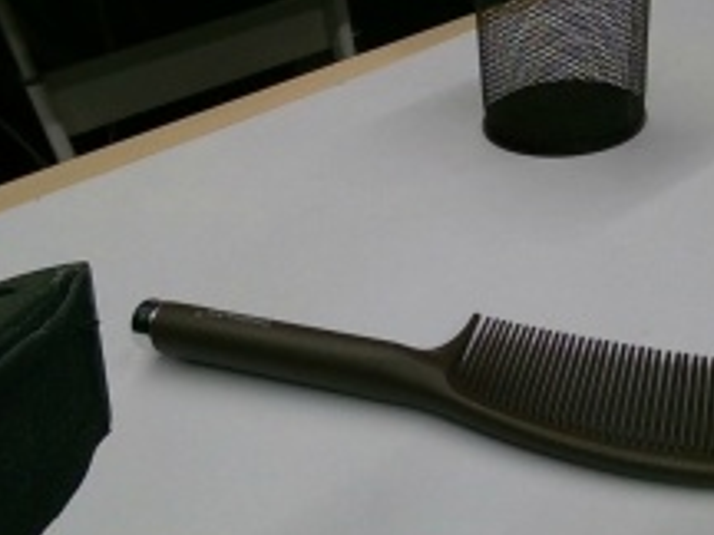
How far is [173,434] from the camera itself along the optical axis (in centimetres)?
22.9

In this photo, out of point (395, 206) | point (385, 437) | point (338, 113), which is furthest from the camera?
point (338, 113)

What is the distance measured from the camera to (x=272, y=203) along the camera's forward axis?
13.75 inches

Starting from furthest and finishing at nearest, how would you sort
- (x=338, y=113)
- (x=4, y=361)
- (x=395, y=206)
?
(x=338, y=113) → (x=395, y=206) → (x=4, y=361)

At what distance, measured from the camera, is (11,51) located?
149.7 centimetres

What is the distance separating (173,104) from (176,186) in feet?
5.097

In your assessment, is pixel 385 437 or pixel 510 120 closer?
pixel 385 437

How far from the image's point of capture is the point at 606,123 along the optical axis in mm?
335

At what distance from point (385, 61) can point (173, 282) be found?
10.89 inches

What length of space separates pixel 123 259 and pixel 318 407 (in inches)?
5.67

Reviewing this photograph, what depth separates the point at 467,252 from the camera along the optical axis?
28.6cm

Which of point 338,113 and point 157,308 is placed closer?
point 157,308

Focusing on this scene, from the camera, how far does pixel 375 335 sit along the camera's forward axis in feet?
0.832

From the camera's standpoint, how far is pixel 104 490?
0.214 m

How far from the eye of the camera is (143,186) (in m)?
0.390

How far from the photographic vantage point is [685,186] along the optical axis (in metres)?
0.302

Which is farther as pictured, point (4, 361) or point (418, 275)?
point (418, 275)

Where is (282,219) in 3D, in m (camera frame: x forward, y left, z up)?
(0.335, 0.034, 0.022)

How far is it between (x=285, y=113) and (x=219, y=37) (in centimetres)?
144.1

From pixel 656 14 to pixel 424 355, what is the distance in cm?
38.9

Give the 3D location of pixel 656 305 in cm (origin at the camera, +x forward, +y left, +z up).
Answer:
(24.1, -10.3, -1.3)

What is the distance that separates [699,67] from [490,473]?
1.037 ft

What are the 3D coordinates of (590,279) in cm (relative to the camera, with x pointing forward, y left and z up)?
(25.9, -8.6, -0.4)
